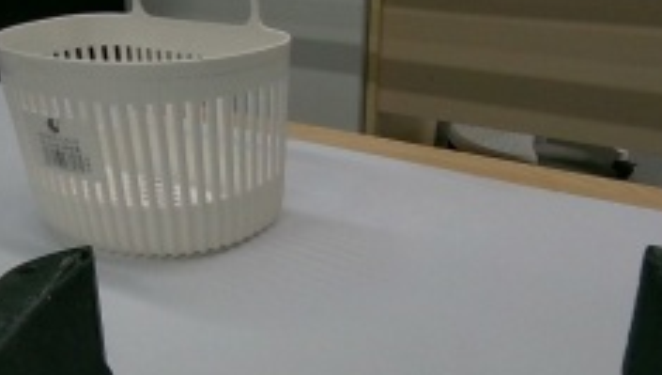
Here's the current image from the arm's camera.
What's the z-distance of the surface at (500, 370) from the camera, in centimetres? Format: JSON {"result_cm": 23.7}
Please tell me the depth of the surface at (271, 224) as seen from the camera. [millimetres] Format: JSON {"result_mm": 344}
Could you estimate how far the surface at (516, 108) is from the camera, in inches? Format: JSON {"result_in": 56.8}
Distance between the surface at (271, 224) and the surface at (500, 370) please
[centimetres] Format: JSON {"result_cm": 15.5}
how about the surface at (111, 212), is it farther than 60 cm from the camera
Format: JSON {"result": false}
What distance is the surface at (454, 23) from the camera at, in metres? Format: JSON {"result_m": 1.428}
